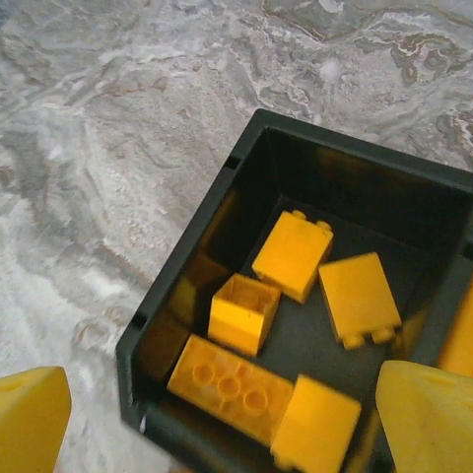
Scanning this photo from bottom to top, which of the yellow lego near (298, 245) or the yellow brick near (310, 442) do you reach last?
The yellow lego.
Suppose someone pokes the black bin near (416, 211) so it slides right in the picture; does it go toward the centre or away from the centre of the frame?
Away from the centre.
